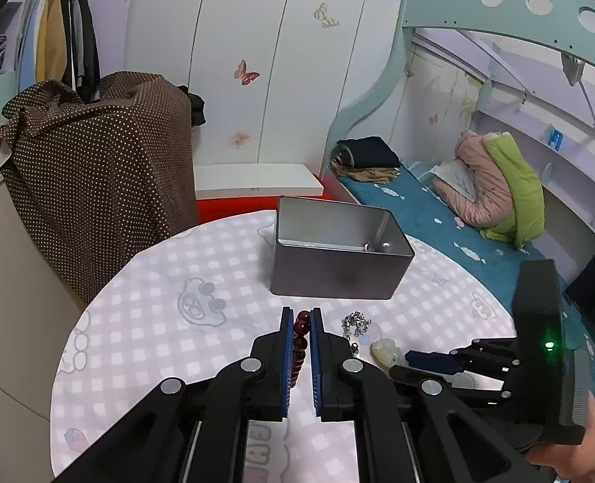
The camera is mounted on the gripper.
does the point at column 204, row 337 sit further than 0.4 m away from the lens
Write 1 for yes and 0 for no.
0
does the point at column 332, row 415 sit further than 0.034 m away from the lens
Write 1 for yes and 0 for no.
1
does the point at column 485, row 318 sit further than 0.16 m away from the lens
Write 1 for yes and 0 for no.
1
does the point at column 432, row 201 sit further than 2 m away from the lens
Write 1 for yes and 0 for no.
0
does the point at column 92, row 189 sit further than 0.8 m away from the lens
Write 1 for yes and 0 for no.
0
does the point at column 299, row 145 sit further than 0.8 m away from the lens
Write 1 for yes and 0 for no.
1
